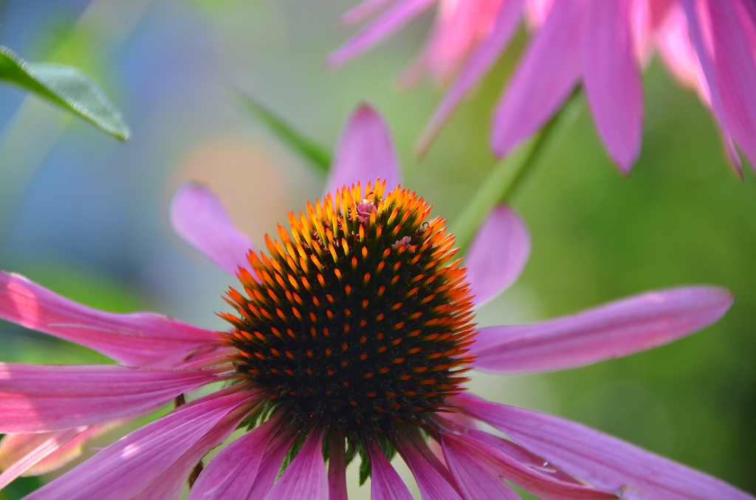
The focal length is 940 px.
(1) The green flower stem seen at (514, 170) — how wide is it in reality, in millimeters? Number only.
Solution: 5
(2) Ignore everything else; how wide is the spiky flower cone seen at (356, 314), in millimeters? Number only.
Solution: 32
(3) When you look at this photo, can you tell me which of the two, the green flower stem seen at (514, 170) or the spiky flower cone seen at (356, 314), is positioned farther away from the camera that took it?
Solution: green flower stem
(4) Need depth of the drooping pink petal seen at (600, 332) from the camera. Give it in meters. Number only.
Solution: 0.130
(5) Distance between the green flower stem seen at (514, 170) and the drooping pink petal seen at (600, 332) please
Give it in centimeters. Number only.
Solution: 3.0
